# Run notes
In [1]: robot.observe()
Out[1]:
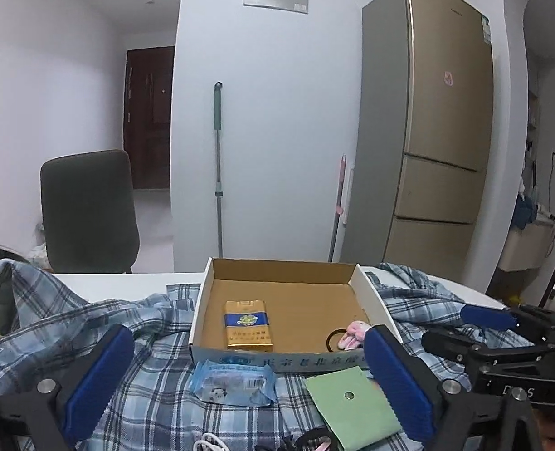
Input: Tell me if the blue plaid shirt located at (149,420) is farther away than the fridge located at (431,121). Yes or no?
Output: no
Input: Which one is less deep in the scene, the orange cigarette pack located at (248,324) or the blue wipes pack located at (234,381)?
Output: blue wipes pack
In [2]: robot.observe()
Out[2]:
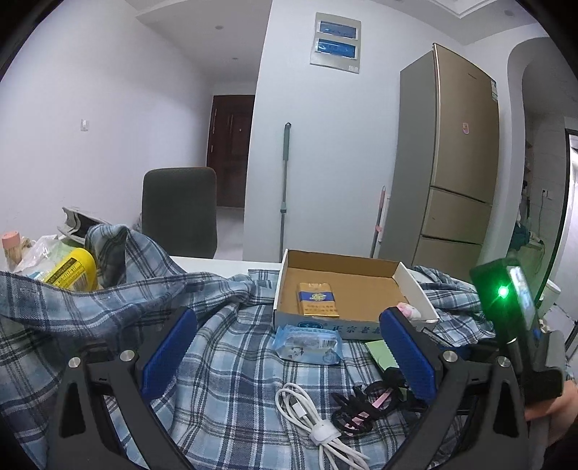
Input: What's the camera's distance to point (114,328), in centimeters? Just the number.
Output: 14.2
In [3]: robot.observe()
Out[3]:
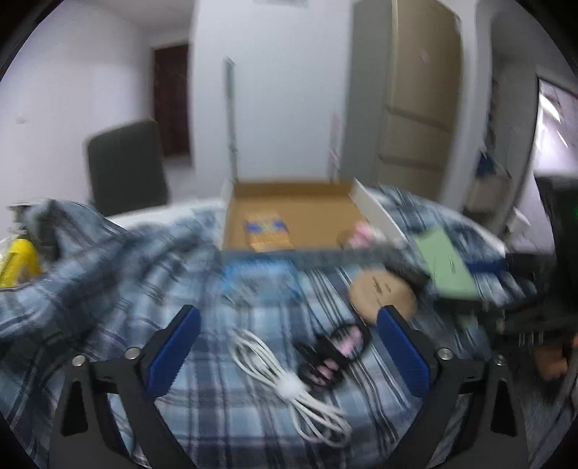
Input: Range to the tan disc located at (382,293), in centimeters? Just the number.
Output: 23.3
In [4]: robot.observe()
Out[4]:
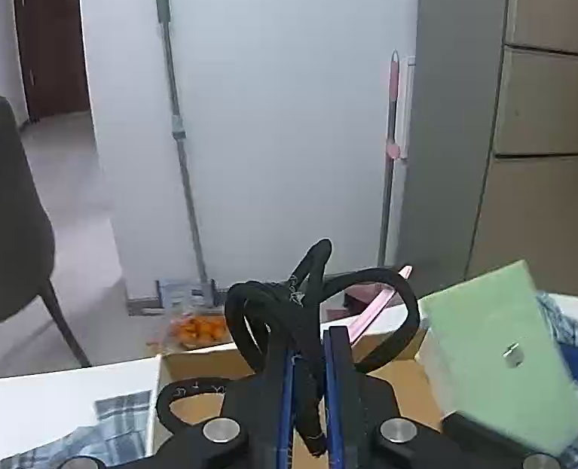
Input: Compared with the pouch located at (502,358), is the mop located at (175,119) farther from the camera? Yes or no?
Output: yes
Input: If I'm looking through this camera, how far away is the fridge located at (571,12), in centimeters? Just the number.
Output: 80.2
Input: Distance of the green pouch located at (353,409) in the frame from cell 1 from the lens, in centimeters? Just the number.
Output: 21.7
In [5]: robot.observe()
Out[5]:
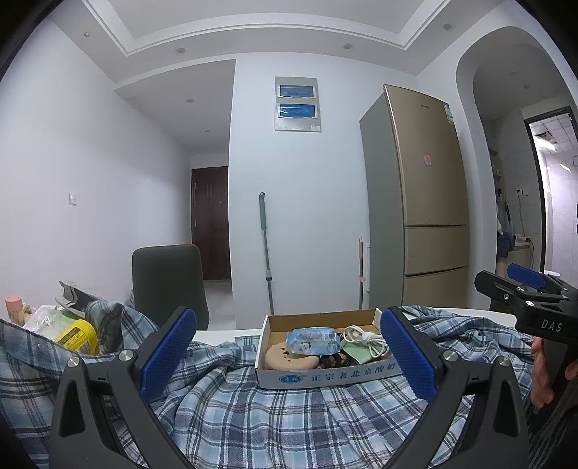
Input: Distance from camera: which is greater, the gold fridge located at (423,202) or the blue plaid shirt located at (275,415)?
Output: gold fridge
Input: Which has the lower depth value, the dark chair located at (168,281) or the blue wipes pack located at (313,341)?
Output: blue wipes pack
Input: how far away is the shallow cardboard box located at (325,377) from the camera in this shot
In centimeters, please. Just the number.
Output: 26.9
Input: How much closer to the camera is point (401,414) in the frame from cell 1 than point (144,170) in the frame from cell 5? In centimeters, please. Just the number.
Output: 218.5
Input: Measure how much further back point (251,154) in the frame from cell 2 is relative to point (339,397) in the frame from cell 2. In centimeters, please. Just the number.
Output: 113.1
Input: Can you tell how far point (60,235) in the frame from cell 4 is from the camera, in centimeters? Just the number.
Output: 211.7
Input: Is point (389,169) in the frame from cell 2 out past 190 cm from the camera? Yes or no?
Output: no
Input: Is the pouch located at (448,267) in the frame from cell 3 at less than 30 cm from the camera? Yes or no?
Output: yes
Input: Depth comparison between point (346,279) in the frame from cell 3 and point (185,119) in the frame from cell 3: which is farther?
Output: point (185,119) in the frame from cell 3
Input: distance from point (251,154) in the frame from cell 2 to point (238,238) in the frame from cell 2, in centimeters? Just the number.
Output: 158.0
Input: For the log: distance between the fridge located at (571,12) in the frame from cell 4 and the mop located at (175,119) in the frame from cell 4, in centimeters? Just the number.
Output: 107.4
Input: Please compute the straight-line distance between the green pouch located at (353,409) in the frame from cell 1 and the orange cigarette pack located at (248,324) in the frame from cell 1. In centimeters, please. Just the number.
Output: 16.7
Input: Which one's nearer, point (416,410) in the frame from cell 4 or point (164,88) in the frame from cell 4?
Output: point (416,410) in the frame from cell 4
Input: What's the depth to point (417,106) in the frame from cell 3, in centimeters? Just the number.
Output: 81.1
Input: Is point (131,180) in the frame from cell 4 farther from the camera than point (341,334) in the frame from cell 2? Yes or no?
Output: yes
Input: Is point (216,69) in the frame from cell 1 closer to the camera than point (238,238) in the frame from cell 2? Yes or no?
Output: yes
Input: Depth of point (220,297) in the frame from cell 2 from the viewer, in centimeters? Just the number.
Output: 28.8
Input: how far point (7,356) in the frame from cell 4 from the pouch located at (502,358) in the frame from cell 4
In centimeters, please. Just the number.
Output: 169.7
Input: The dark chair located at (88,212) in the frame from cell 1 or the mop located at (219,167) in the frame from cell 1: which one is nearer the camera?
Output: dark chair
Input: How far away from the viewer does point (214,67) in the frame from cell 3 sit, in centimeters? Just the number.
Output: 92.8
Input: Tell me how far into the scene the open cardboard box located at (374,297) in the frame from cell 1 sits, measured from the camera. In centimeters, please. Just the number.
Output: 38.3
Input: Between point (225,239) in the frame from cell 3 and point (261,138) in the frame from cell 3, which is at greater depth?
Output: point (261,138) in the frame from cell 3
